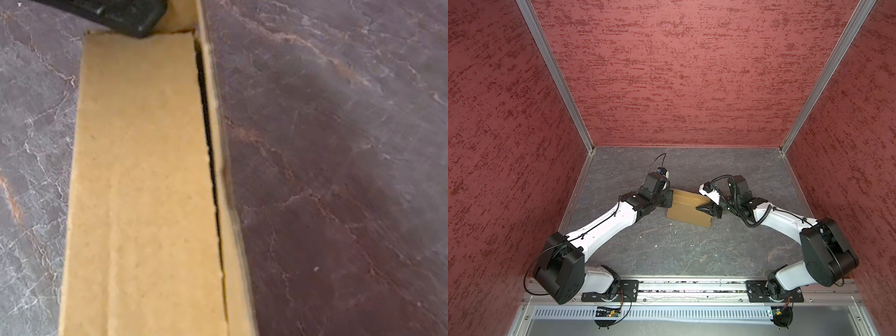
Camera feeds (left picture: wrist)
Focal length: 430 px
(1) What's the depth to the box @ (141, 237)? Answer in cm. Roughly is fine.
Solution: about 11cm
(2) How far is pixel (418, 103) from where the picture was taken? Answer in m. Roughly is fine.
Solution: about 0.35m
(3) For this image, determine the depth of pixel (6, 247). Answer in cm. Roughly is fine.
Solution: about 26cm
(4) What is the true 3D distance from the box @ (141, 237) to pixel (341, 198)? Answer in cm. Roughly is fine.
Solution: about 21cm
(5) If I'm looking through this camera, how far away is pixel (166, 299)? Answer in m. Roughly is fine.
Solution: about 0.10m
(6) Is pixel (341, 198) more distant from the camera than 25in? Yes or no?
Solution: no
